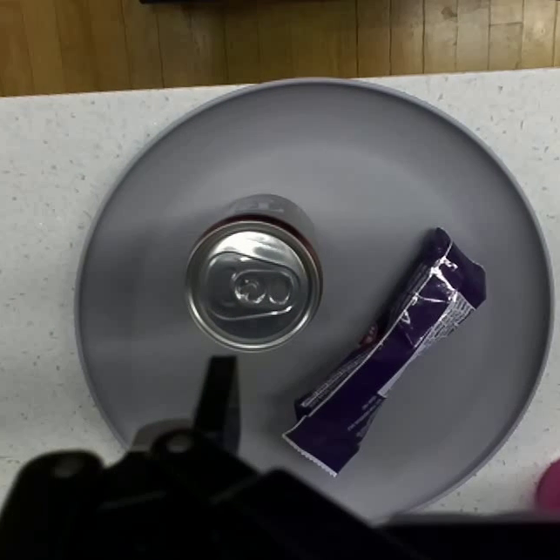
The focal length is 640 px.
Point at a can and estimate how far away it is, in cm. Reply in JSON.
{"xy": [255, 281], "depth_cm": 25.2}
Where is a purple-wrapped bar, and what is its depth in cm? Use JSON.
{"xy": [441, 294], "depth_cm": 34.0}
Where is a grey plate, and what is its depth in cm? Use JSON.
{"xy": [337, 145], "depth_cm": 33.8}
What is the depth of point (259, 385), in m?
0.377
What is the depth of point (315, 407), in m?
0.348
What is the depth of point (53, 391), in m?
0.381
